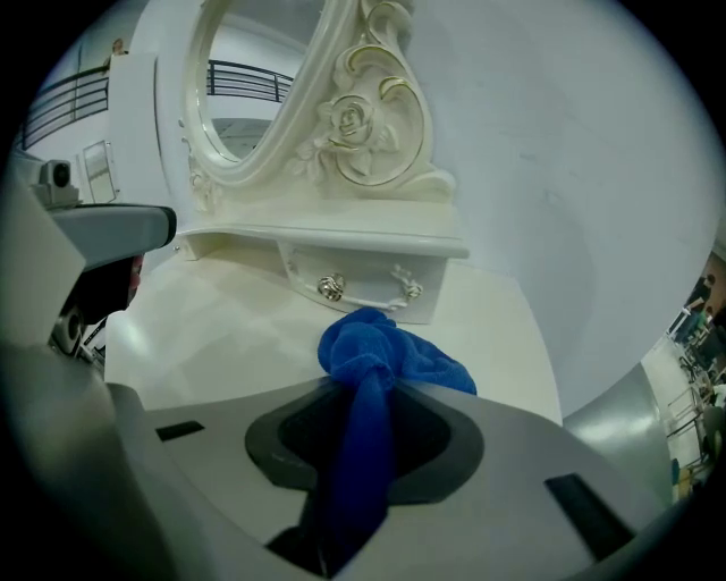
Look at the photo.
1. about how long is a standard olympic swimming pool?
an olympic swimming pool is 50 metres long.
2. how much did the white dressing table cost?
i can't tell what it cost from a photo.
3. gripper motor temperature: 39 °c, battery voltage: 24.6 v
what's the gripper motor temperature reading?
the gripper motor is reading 39 °c.
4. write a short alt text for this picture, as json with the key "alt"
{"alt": "wrist camera view of a gripper holding a blue cloth over an ornate white vanity table"}
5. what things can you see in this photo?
there's a white vanity with an oval mirror, a small drawer and carved flowers, a blue cloth in a gripper, black railings, and some people in the background.
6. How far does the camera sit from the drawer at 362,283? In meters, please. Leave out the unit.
0.144
